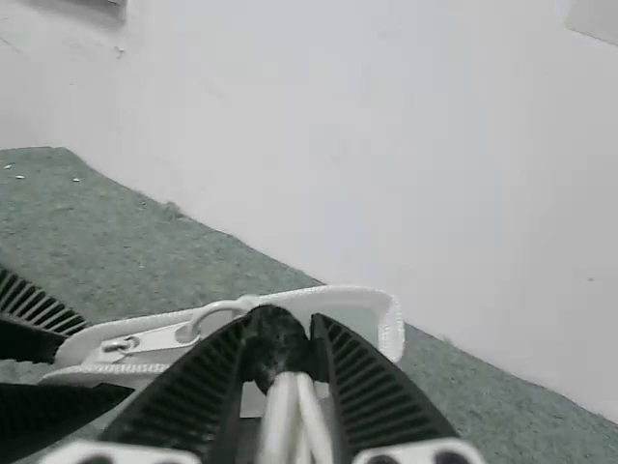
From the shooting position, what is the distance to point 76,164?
666 millimetres

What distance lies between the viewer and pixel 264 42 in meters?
0.486

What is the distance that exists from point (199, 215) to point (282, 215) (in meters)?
0.134

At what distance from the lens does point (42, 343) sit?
6.30 inches

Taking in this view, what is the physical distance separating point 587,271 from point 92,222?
0.580 metres

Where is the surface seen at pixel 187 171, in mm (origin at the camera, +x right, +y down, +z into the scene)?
(-177, -83, 595)

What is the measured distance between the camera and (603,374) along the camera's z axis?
460 millimetres

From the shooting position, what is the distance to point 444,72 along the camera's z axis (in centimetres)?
42.5

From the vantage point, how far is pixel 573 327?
45.7 cm

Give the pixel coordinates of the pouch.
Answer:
(366, 303)

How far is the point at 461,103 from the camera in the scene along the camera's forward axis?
0.427m

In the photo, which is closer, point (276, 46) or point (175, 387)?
point (175, 387)

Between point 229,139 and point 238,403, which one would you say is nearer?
point 238,403

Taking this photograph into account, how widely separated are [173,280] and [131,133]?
0.770 feet

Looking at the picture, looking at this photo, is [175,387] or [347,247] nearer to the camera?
[175,387]

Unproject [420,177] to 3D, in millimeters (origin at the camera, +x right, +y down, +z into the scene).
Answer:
(112, -60, 473)

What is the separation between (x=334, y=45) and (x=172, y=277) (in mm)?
317

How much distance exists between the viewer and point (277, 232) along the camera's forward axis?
0.586m
